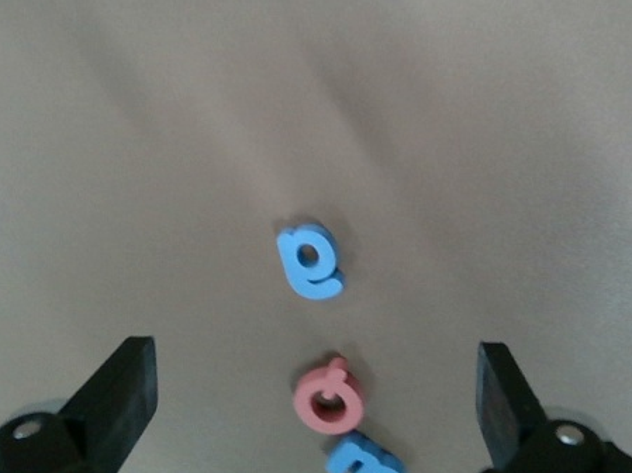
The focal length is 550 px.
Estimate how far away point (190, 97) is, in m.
0.230
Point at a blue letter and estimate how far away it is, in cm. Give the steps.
Location: (314, 278)
Opposite edges: (285, 268), (336, 257)
Size in pixels = √((336 − 285)² + (268 − 257)²) = 52 px
Real size ≈ 2.3 cm
Depth = focal length × real size ÷ size in pixels = 550 × 2.3 ÷ 52 = 24.3 cm
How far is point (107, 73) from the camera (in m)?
0.232
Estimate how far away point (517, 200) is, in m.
0.222
